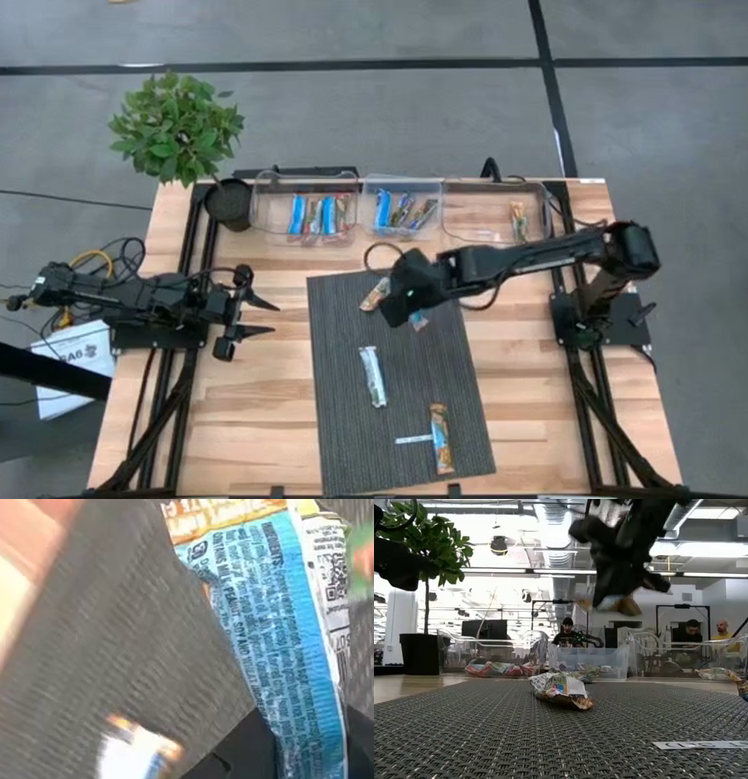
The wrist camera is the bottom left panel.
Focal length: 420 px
Input: Estimate the distance from the camera to the blue-wrapped bar seen at [292, 632].
Output: 8.1 cm
Input: Estimate the distance from the camera to the spot at [37, 701].
Output: 29.8 cm
Input: Estimate the distance from the camera to the spot at [215, 504].
Output: 9.7 cm
Input: Estimate the distance from the camera to the spot at [225, 546].
Output: 8.7 cm
Input: Estimate the distance from the camera to the spot at [126, 611].
Output: 27.4 cm
Input: Estimate the distance from the camera to the spot at [166, 557].
Output: 26.5 cm
Input: Work out how far the spot at [351, 698] is from the camera's viewpoint.
Output: 21.0 cm
Input: Distance between the spot at [37, 701] and the blue-wrapped bar seen at [292, 632] please
Output: 25.1 cm
